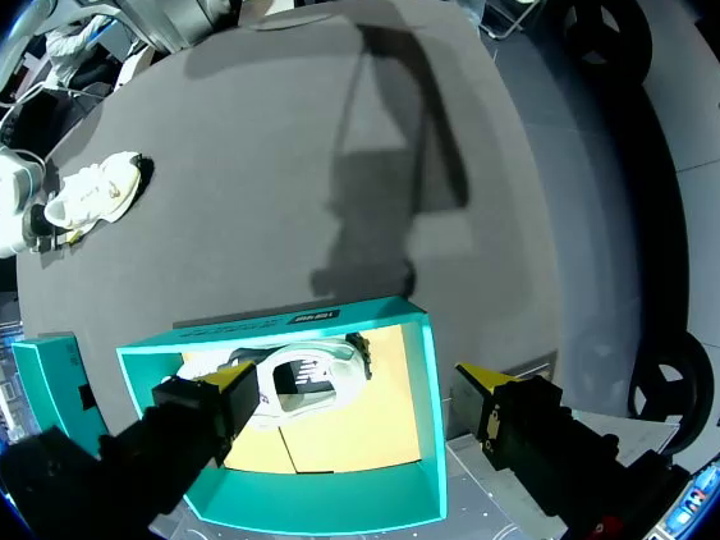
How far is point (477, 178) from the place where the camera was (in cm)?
36.8

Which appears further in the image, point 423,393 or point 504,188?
point 504,188

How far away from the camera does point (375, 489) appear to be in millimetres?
310

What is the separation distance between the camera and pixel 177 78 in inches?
14.20

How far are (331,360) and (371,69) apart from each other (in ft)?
1.449

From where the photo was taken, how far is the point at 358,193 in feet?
1.202

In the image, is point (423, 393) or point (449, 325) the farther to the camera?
point (449, 325)

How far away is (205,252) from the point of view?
0.365m

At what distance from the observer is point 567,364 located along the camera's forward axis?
1089 mm

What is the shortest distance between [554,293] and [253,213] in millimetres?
496

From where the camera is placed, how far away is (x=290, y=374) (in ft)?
1.024

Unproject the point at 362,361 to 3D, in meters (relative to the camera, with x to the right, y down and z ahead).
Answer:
(0.002, 0.099, 0.283)

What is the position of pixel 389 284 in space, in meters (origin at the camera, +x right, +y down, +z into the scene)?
(0.040, 0.020, 0.367)

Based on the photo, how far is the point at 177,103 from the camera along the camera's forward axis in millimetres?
362

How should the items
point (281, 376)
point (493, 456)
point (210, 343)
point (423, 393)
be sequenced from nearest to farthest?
point (493, 456) < point (210, 343) < point (423, 393) < point (281, 376)

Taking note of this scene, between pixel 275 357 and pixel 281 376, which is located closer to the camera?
pixel 275 357

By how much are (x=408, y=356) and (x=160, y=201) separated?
471mm

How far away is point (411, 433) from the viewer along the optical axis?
36.3 cm

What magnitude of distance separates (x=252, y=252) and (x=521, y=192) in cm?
42.5

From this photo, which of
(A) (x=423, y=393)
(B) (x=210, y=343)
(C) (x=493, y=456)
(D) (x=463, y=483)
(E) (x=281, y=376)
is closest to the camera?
(C) (x=493, y=456)

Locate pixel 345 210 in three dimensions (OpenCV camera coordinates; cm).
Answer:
(-2.0, -8.2, 36.6)

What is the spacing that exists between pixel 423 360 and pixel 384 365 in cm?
13.1

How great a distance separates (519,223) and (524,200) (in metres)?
0.042
